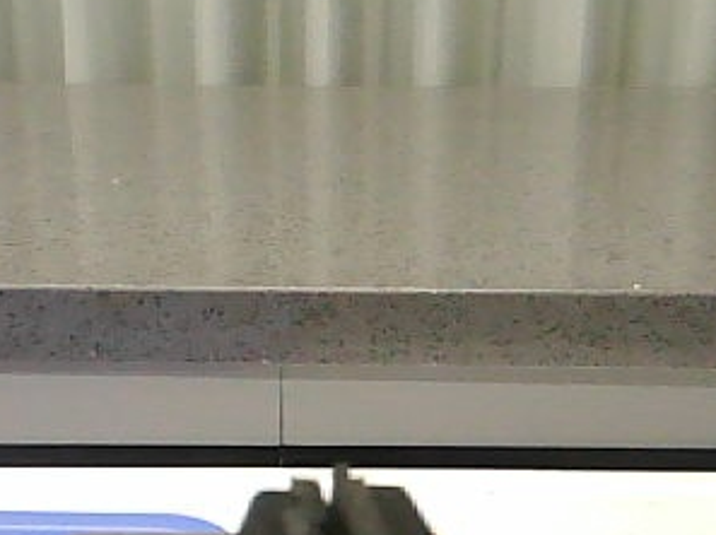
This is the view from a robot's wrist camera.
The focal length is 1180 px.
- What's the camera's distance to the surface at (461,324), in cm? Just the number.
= 57.2
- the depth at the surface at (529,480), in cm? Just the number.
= 58.5
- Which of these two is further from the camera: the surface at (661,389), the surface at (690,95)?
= surface at (690,95)
